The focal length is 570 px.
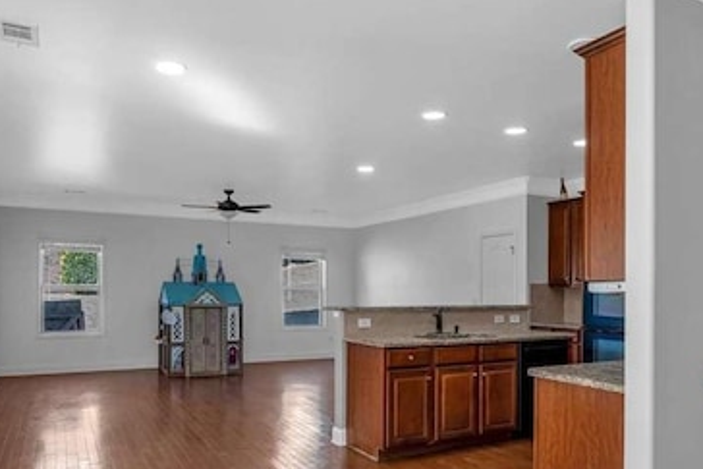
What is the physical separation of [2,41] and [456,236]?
20.1 ft

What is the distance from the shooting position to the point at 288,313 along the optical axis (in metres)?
10.2

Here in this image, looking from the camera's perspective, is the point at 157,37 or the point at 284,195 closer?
the point at 157,37

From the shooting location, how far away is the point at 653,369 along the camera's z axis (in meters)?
2.12

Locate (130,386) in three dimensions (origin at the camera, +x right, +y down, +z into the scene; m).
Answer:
(-2.92, 2.02, 7.25)

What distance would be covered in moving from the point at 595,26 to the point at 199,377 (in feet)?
22.7

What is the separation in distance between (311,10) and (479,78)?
4.75 ft

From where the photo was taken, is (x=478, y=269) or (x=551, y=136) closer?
(x=551, y=136)

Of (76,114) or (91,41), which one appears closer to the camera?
(91,41)

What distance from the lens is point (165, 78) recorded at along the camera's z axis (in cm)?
387

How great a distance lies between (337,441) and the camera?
15.0ft

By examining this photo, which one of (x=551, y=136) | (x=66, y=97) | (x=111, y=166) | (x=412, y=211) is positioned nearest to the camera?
(x=66, y=97)

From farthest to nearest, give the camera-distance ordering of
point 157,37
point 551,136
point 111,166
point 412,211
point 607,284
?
point 412,211 > point 111,166 > point 551,136 > point 157,37 > point 607,284

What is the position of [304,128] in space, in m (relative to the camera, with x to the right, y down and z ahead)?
(-0.42, -0.90, 5.06)

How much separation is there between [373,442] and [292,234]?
6.52 m

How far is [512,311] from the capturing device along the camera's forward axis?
5.79m

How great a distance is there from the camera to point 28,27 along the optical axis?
312 centimetres

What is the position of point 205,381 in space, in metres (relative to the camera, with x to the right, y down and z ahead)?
(-2.09, 2.11, 7.88)

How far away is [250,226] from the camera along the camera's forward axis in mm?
9955

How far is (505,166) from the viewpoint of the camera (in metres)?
6.57

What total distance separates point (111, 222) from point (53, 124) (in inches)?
170

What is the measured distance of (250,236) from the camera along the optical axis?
9960mm

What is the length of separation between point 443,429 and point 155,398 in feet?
12.3
